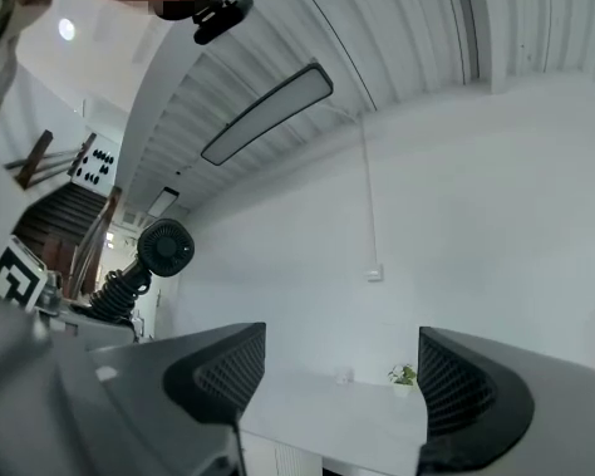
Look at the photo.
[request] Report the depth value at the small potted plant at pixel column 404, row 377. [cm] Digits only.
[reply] 55.0
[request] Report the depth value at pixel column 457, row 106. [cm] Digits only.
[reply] 74.2
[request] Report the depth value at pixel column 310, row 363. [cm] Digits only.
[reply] 95.2
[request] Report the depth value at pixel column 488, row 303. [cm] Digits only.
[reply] 48.2
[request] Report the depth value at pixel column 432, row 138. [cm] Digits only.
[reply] 81.7
